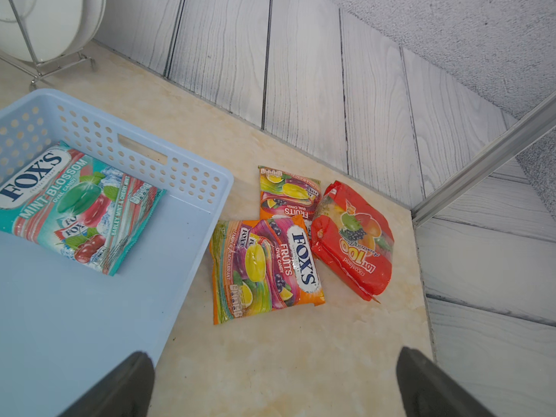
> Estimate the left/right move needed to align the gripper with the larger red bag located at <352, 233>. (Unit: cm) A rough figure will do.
Looks like 12 cm right.
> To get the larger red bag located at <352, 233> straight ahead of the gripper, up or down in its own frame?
You'd move down.
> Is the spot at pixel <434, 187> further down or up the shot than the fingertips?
In the shot, the spot at pixel <434, 187> appears further up.
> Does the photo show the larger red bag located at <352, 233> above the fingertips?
Yes.
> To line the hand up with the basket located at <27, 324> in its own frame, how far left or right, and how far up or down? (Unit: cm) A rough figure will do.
Move 24 cm left and 12 cm down.
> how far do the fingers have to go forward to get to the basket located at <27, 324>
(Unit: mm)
I'd say 110 mm.
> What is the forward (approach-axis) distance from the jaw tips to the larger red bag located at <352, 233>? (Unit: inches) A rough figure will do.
That'd be 11 in.
